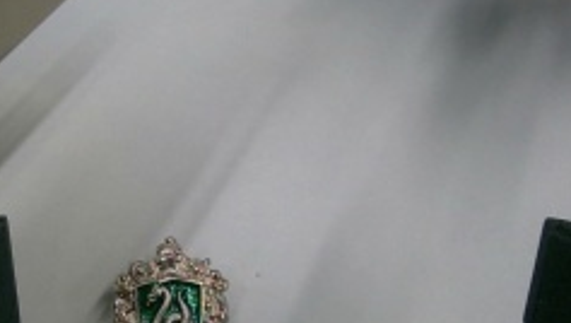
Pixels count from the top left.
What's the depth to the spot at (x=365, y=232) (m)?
Depth: 0.186m.

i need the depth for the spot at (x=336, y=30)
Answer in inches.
Approximately 9.7in.

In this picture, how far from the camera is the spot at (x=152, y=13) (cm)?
I'd say 23.2cm.

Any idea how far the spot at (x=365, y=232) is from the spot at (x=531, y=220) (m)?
Estimated: 0.064m.

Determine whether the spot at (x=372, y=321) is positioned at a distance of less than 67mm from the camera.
no

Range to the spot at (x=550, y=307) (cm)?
Its depth is about 7.7cm.

